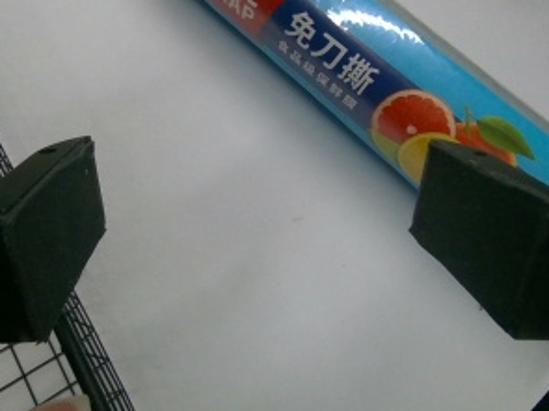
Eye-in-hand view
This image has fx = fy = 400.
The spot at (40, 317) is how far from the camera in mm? The range from the camera to the spot at (40, 317) is 70 millimetres.
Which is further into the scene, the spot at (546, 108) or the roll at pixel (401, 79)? Comparing the spot at (546, 108) with the roll at pixel (401, 79), the object at greater depth is the spot at (546, 108).
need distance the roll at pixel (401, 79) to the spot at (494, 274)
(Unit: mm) The vector from the roll at pixel (401, 79) to the spot at (494, 274) has a length of 127 millimetres.
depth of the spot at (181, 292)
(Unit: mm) From the lens, the spot at (181, 292) is about 169 millimetres away.
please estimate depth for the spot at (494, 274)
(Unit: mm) From where the picture was taken, the spot at (494, 274) is about 82 millimetres away.
